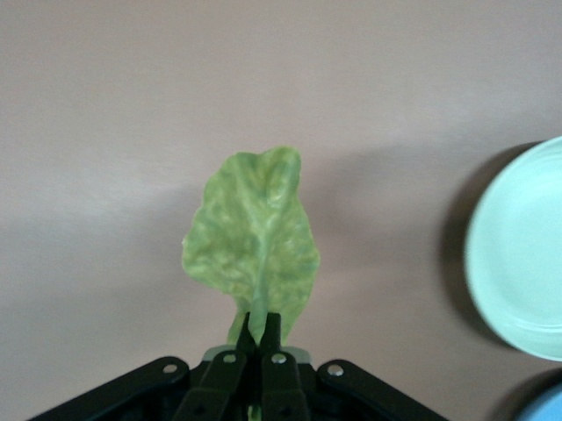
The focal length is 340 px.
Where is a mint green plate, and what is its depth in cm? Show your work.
Location: (518, 254)
Opposite edges: (512, 160), (512, 346)
Size in the image = 346 - 160 = 186 px
Actual size ≈ 16.3 cm
Distance from the camera = focal length * actual size / size in the image = 340 * 16.3 / 186 = 29.8 cm
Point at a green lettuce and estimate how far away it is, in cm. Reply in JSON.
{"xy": [253, 237], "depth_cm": 15.7}
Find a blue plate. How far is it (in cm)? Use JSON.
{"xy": [546, 405], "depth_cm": 32.9}
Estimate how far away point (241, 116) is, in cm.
29.5
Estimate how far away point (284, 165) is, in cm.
15.8
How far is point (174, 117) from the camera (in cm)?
29.4
